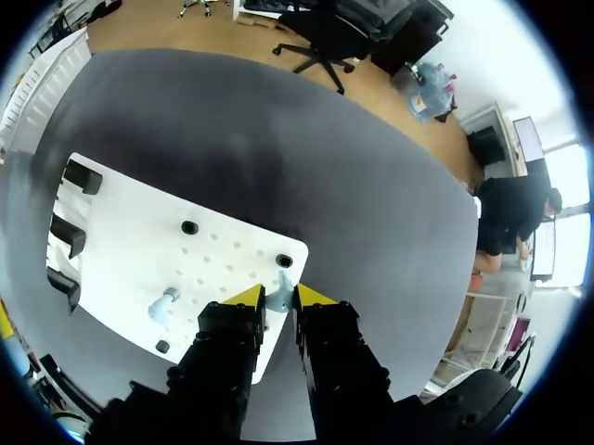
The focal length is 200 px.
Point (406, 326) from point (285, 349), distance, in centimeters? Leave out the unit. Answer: 16.6
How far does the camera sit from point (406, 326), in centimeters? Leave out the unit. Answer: 19.5
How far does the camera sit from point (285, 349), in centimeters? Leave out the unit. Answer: 16.0
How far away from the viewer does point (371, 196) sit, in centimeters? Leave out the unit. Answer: 19.6
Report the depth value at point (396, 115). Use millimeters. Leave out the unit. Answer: 1221
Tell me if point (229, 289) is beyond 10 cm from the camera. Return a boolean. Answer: true
